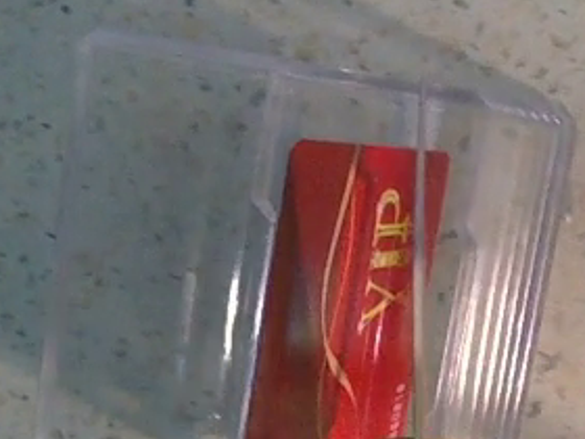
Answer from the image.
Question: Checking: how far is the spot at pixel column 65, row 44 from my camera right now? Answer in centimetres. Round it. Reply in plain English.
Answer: Estimated at 21cm.

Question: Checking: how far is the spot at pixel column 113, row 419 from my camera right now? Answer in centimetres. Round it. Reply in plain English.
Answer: Estimated at 22cm.

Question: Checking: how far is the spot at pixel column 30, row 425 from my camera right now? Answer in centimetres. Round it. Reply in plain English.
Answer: Estimated at 22cm.

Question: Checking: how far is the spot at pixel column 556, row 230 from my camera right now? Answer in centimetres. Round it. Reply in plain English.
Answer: Estimated at 18cm.

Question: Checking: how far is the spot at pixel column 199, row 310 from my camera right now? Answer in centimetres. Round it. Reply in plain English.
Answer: Estimated at 21cm.

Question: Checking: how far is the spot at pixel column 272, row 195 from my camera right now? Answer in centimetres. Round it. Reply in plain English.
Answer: Estimated at 20cm.

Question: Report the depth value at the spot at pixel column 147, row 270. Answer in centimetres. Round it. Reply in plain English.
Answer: It's about 21cm away.

